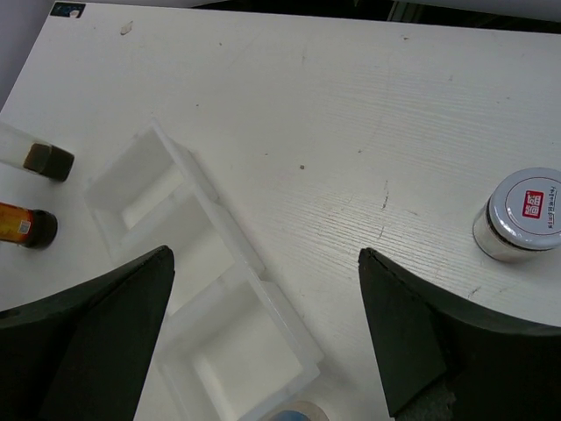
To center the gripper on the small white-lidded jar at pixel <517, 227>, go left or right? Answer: Looks like right.
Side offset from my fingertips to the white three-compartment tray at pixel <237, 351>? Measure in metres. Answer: About 0.046 metres left.
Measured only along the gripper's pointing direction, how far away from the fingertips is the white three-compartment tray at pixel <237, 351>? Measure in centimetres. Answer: Roughly 5.0 centimetres ahead of the tips.
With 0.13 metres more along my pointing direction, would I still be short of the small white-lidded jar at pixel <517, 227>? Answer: no
